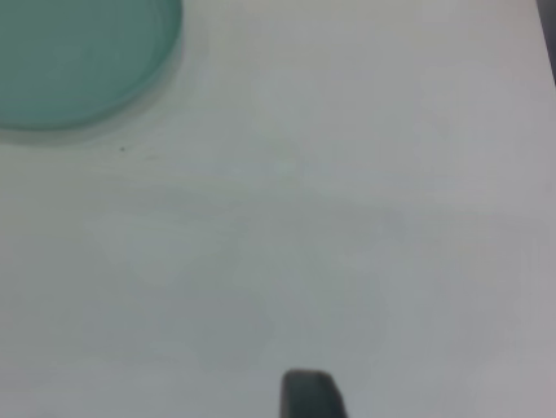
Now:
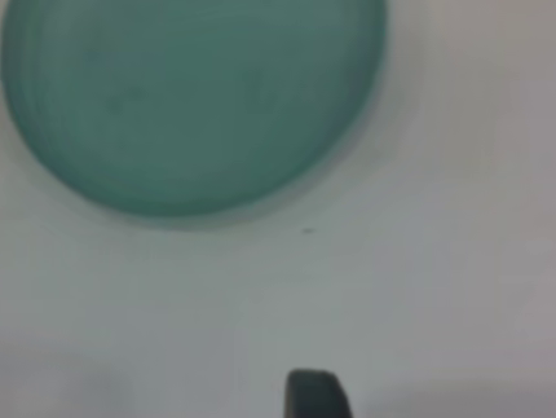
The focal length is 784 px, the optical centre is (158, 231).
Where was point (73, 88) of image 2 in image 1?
out of view
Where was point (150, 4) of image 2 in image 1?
[12, 4]
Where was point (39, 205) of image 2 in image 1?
out of view
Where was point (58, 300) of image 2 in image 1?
out of view
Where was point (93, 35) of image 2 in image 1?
out of view
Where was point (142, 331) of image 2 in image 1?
out of view
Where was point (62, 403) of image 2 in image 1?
out of view
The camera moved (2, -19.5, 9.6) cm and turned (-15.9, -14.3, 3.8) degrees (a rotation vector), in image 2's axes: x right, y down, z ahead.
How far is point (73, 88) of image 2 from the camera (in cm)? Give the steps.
In image 1: out of view, so can't triangulate
Estimated depth ≈ 42.3 cm
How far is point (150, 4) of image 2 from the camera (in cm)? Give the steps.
In image 1: (12, 4)
Lens distortion: small
Without the rotation = (12, 4) rotated by (15.9, 14.3, -3.8) degrees = (180, -248)
Parallax in y = -248 - 4 = -252 px
Pixels from centre = -248 - 231 = -479 px
Depth = (focal length * move down - pixels from centre * move ahead) / parallax = (784 * (-19.5) - (-479) * 9.6) / (-252) = (-15288 - (-4598.4)) / (-252) = -10689.6 / (-252) = 42.4 cm
